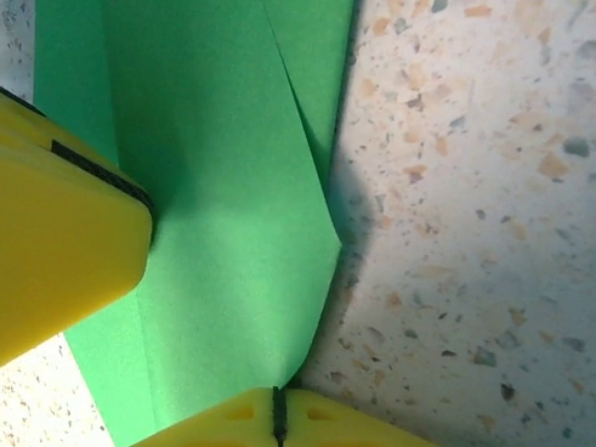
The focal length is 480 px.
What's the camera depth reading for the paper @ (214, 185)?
About 9.0cm from the camera.
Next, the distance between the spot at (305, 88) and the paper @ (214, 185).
That's roughly 2.5cm.
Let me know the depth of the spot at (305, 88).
The spot at (305, 88) sits about 7.9cm away.
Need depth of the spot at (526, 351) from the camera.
Somewhere near 6.8cm.
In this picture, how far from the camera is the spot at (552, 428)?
Roughly 6.7cm from the viewpoint.
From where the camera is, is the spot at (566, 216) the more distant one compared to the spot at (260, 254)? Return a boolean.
false
